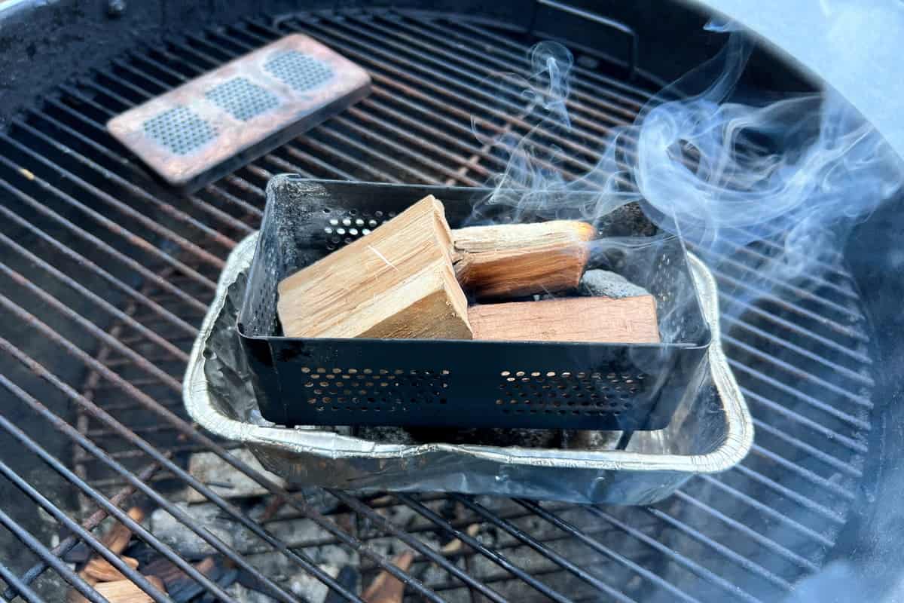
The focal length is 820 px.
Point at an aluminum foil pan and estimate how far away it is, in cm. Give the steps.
Location: (467, 465)
Endpoints: (187, 402), (743, 456)
Span in the image = sqrt((743 - 187)^2 + (456 - 402)^2) = 559 px
Physical span ≈ 22.2 cm
Depth = focal length * physical span / span in the image = 820 * 22.2 / 559 = 32.6 cm
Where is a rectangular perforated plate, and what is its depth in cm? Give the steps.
Location: (239, 110)
Endpoints: (134, 152), (356, 65)
Span in the image = sqrt((356 - 134)^2 + (152 - 65)^2) = 238 px
Physical span ≈ 14.8 cm
Depth = focal length * physical span / span in the image = 820 * 14.8 / 238 = 51.0 cm
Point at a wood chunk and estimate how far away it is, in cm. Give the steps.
Location: (381, 284)
Endpoints: (279, 313), (450, 264)
Span in the image = sqrt((450 - 279)^2 + (313 - 264)^2) = 178 px
Physical span ≈ 7.0 cm
Depth = focal length * physical span / span in the image = 820 * 7.0 / 178 = 32.2 cm
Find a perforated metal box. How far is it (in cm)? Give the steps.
Location: (458, 363)
Endpoints: (245, 302), (697, 371)
Span in the image = sqrt((697 - 245)^2 + (371 - 302)^2) = 457 px
Physical span ≈ 17.9 cm
Depth = focal length * physical span / span in the image = 820 * 17.9 / 457 = 32.1 cm
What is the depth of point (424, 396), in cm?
32.1
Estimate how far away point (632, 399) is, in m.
0.320
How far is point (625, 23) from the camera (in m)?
0.561
